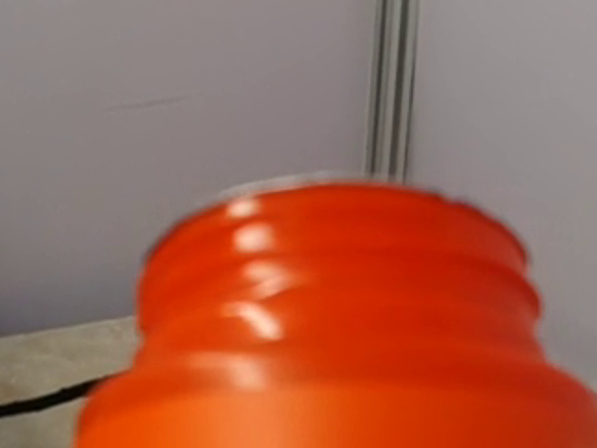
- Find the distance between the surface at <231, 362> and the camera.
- 7 centimeters
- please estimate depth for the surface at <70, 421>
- 64 centimeters
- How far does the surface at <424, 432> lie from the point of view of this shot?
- 7 centimeters
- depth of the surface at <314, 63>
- 90 centimeters
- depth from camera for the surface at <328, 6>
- 89 centimeters
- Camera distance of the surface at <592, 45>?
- 71 centimeters
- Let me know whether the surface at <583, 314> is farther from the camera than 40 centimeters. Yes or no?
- yes
